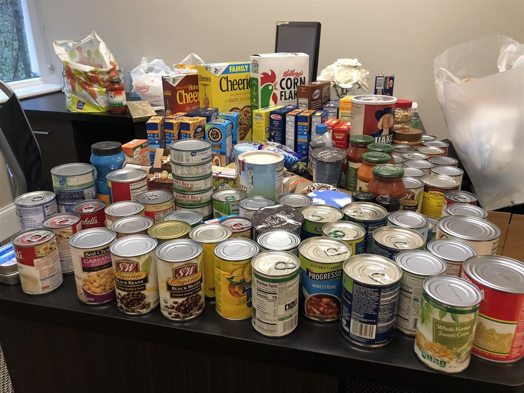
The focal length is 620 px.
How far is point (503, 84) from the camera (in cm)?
121.9
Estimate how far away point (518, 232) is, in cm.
129.1
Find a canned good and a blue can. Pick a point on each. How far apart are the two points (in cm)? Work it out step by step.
Canned good: pixel (447, 323), depth ≈ 77.7 cm
Blue can: pixel (369, 300), depth ≈ 81.7 cm
Gap in the image plane ≈ 9.3 cm
Depth gap = 81.7 - 77.7 = 4.0 cm
Total distance = √(gap in the image plane² + depth gap²) = √(9.3² + 4.0²) = 10.1 cm
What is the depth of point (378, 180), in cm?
107.1
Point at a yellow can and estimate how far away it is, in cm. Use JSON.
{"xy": [234, 277], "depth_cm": 87.9}
